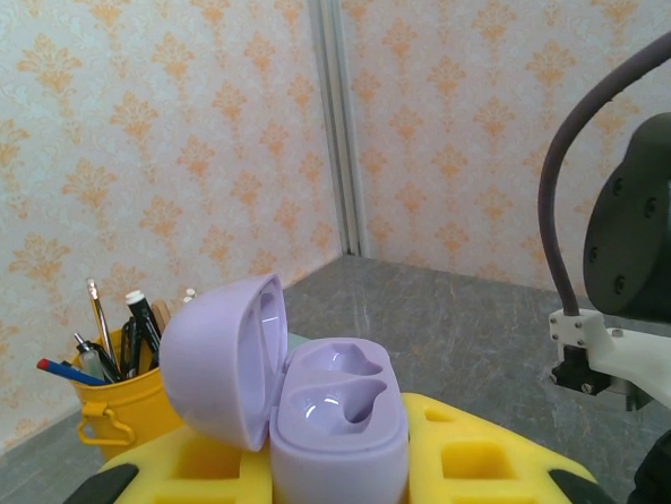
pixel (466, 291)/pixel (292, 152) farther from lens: pixel (292, 152)
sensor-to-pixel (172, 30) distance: 21.4 inches
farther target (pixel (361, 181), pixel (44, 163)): pixel (361, 181)
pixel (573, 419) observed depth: 14.8 inches
